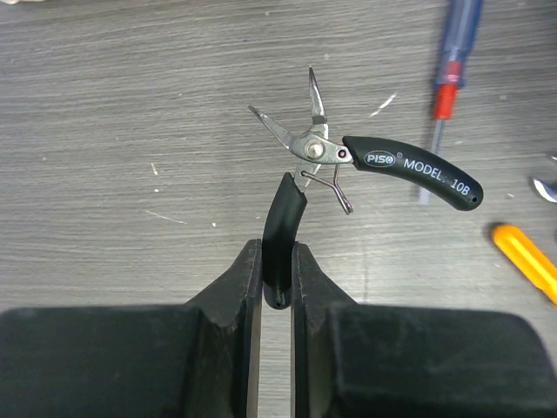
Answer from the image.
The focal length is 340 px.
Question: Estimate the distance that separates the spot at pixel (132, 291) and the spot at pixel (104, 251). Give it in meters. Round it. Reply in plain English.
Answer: The vector from the spot at pixel (132, 291) to the spot at pixel (104, 251) has a length of 0.04 meters.

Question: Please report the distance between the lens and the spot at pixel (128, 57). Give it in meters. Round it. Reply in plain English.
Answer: From the viewpoint of this photo, the spot at pixel (128, 57) is 0.27 meters away.

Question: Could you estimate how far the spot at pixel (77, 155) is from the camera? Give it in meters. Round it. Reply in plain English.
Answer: The spot at pixel (77, 155) has a depth from the camera of 0.29 meters.

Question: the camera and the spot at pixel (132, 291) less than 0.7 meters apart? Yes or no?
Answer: yes

